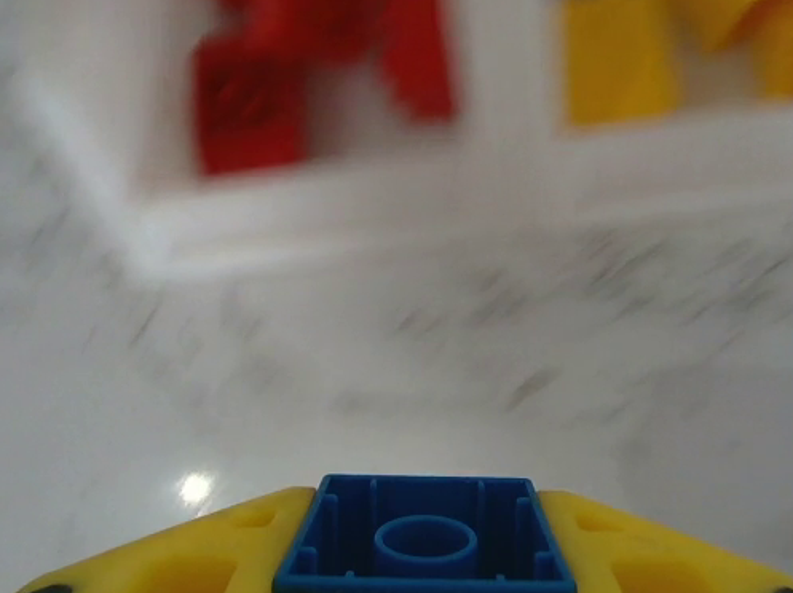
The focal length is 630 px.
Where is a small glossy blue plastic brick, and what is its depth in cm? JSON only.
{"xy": [401, 566], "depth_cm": 7.9}
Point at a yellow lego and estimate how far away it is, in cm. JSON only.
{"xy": [621, 72], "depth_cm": 17.2}
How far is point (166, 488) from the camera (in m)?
0.212
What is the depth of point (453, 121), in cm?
21.2
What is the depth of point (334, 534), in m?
0.090
